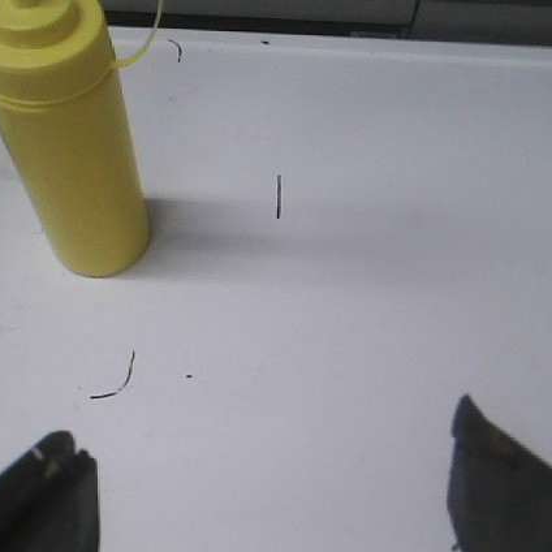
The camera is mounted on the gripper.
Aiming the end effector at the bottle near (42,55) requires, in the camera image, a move up.
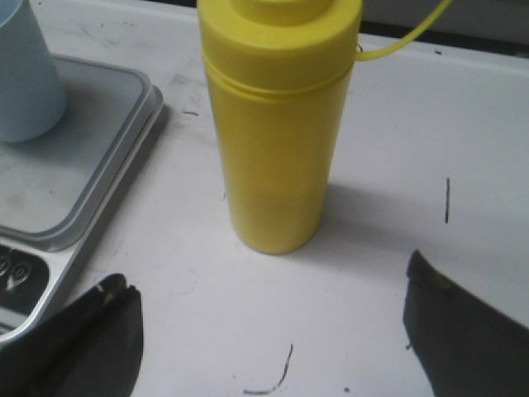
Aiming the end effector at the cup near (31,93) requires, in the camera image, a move up.
